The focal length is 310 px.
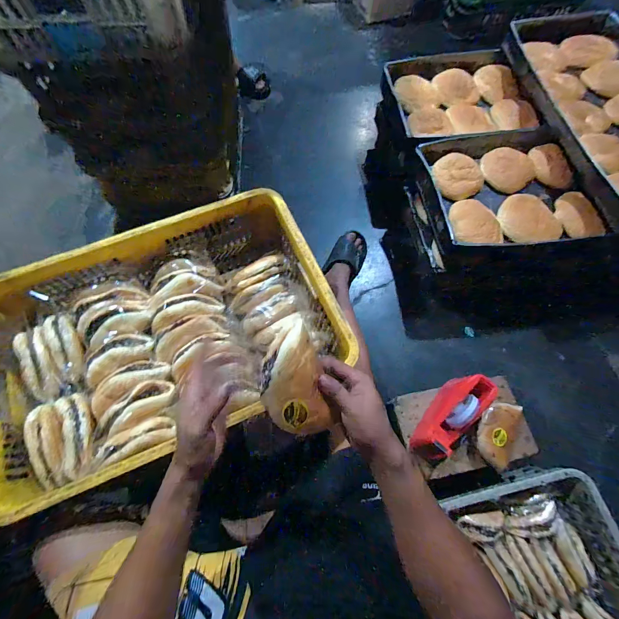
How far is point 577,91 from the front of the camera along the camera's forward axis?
1.00 meters

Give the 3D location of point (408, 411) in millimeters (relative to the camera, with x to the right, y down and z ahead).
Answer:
(230, 243, 731)

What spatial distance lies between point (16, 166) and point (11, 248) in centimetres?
35.9

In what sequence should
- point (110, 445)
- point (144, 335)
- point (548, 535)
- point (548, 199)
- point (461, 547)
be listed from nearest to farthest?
point (461, 547) → point (110, 445) → point (144, 335) → point (548, 535) → point (548, 199)

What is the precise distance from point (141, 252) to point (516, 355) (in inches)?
41.89

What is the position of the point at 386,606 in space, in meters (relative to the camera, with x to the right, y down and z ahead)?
(0.095, 0.369, 0.376)

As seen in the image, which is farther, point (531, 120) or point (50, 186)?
point (50, 186)

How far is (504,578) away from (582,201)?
0.96 metres

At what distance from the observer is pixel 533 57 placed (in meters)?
1.08

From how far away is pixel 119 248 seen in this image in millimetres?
620

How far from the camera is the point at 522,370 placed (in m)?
0.95

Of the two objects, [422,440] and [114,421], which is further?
[422,440]

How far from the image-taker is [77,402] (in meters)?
0.54

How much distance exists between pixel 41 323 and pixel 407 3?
6.596 feet

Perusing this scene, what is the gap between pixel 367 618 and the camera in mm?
375

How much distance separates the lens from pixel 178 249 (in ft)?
2.18

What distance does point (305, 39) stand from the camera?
1709 millimetres

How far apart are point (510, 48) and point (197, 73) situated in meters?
1.00

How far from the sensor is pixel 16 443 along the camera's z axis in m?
0.49

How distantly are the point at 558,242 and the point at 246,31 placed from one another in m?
1.85

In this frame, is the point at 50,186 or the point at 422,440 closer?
the point at 422,440

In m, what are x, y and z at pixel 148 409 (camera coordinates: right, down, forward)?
(-0.284, 0.177, 0.530)

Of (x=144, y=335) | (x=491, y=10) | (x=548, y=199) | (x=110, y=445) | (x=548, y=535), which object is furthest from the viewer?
(x=491, y=10)
